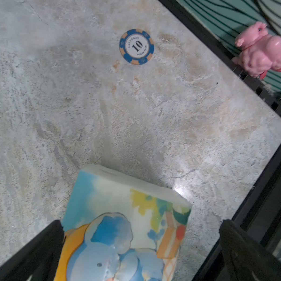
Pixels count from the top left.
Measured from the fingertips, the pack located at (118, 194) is 0.03 m away.
